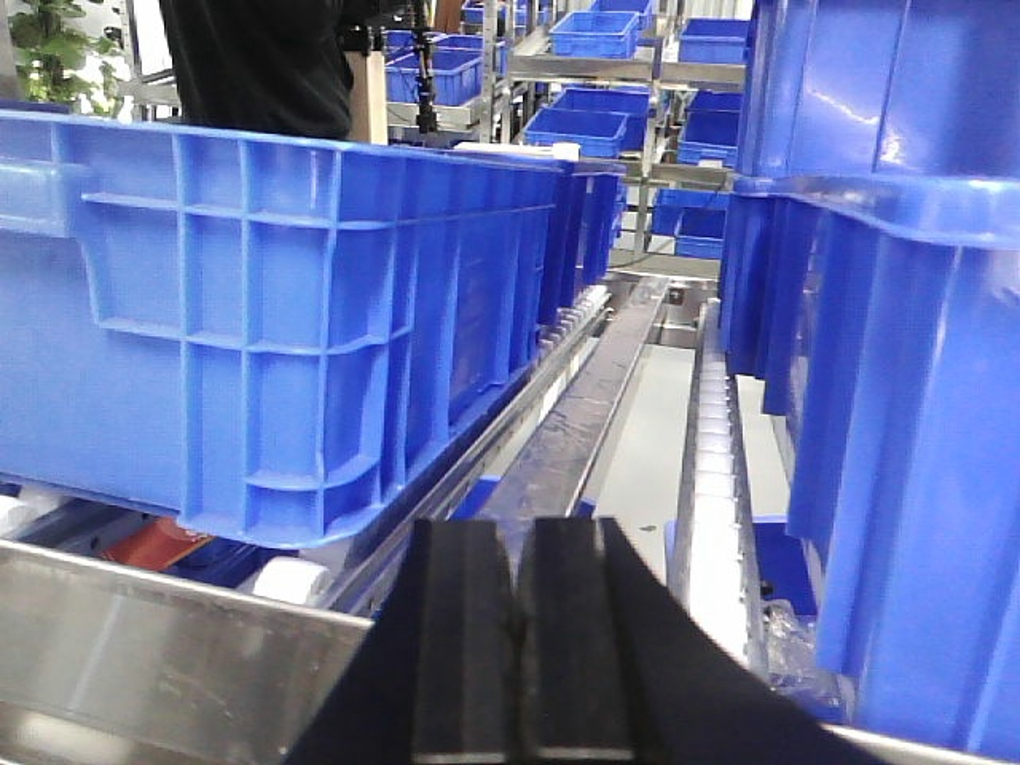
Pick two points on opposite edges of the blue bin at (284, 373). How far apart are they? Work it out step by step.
Actual size: about 16.0 cm
Opposite edges: (268, 545), (307, 141)
Size in pixels = sqrt((307 - 268)^2 + (545 - 141)^2) = 406 px
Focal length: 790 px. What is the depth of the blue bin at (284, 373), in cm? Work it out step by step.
Depth = focal length * actual size / size in pixels = 790 * 16.0 / 406 = 31.1 cm
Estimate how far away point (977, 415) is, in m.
0.206
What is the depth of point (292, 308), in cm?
30.0
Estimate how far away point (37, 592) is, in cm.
28.0
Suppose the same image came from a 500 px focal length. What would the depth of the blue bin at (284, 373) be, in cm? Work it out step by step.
Depth = focal length * actual size / size in pixels = 500 * 16.0 / 406 = 19.7 cm
